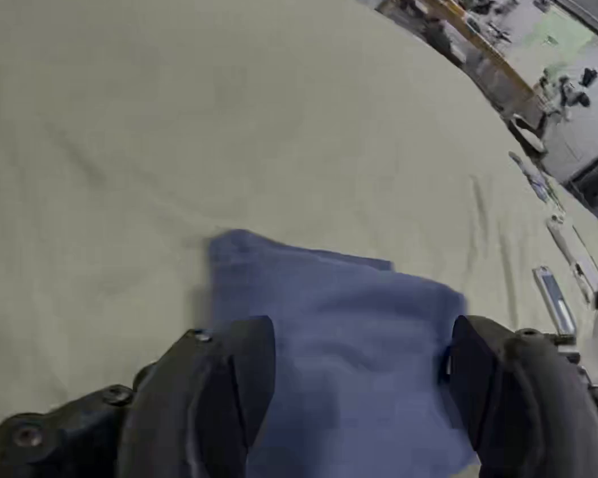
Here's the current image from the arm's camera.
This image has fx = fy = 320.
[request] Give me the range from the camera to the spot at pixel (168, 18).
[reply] 11.5 inches
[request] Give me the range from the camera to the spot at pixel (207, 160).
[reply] 9.4 inches
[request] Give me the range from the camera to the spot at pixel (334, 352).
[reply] 8.2 inches
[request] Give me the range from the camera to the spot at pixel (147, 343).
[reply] 6.3 inches
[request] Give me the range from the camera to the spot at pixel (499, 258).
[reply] 15.8 inches
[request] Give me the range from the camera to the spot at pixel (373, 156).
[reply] 14.5 inches
